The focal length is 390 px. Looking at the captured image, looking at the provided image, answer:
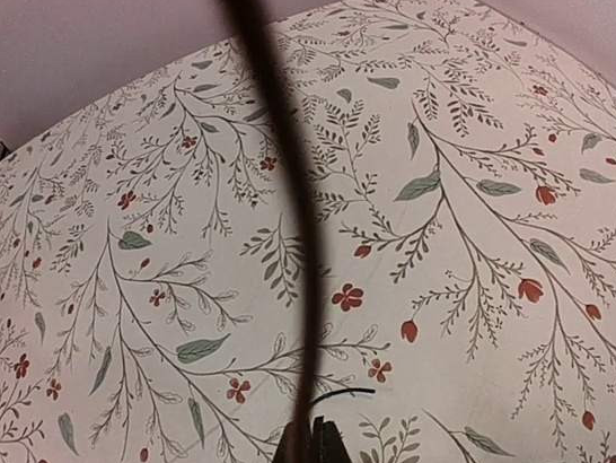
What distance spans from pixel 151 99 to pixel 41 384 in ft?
1.037

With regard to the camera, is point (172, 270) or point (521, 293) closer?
point (521, 293)

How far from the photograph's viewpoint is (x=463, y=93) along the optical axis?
0.298 meters

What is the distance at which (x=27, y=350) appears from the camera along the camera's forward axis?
0.760 ft

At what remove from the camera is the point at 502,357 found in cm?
17.3

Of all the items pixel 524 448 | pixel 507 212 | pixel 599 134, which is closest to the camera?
pixel 524 448

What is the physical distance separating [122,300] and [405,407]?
0.193 m

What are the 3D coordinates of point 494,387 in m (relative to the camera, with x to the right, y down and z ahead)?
(0.093, 0.077, 0.166)

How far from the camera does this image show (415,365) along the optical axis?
18.2 centimetres

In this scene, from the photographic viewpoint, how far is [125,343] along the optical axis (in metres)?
0.221

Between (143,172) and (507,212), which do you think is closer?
(507,212)

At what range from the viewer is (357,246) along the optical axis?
0.757ft

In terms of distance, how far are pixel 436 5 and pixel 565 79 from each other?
205 mm

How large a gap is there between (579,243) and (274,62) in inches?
13.07

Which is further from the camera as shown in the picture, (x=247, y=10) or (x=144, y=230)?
(x=247, y=10)

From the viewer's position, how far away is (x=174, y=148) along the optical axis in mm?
328

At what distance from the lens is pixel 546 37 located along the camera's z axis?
1.200 ft

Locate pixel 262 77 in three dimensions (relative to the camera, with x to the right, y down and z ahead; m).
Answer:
(-0.046, -0.156, 0.368)

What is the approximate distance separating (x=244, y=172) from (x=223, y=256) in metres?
0.076

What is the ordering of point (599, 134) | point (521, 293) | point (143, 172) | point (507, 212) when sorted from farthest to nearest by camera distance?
1. point (143, 172)
2. point (599, 134)
3. point (507, 212)
4. point (521, 293)

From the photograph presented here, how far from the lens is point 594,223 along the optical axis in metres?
0.203

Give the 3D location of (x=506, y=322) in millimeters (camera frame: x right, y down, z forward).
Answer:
(106, 48, 184)

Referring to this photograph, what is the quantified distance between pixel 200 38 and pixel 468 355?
521 millimetres
